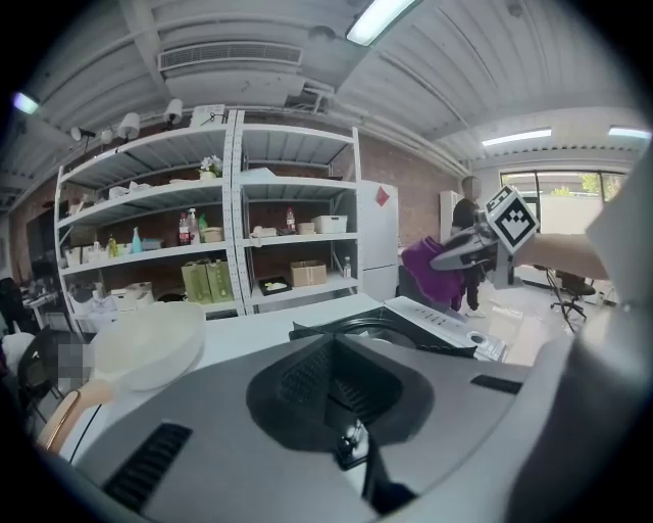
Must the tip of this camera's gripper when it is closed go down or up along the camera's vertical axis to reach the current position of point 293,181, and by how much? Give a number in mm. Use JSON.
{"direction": "up", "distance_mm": 632}

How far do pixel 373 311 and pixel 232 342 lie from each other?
35.8cm

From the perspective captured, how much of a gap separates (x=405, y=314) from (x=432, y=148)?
319.4cm

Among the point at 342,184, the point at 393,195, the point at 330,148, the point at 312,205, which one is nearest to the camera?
the point at 342,184

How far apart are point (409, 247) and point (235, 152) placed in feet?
3.948

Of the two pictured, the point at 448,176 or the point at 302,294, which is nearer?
the point at 302,294

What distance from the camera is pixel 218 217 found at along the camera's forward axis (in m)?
1.359

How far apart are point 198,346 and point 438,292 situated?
50.7 centimetres

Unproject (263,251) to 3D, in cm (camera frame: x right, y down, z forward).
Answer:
(-71.7, -10.0, 161.1)

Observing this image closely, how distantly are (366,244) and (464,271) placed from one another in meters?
1.215

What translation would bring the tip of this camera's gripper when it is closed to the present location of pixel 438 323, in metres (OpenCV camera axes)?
(0.196, 0.063, 0.132)

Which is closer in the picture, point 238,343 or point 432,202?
point 238,343

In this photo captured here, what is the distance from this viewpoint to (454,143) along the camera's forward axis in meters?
2.175

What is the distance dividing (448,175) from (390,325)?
14.821 ft

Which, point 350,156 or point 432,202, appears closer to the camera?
point 350,156

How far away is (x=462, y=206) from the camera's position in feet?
4.136

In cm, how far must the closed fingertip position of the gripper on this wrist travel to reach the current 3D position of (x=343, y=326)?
17.1

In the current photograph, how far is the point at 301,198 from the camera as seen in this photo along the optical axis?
64.93 inches

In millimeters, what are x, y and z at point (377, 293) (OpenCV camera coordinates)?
(516, 355, 1610)

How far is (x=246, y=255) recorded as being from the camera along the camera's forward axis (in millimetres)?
1478

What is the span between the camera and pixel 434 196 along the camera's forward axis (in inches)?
108.91

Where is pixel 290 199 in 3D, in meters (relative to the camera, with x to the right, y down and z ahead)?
(-0.431, -0.679, 1.614)

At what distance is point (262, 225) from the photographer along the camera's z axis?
1562 mm

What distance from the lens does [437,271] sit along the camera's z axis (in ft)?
0.847

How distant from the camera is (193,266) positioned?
843 millimetres

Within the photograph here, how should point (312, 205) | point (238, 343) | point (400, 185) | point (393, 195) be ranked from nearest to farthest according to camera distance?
point (238, 343) < point (393, 195) < point (312, 205) < point (400, 185)

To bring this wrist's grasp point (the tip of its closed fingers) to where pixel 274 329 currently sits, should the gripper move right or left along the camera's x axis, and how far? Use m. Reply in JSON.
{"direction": "left", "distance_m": 0.161}
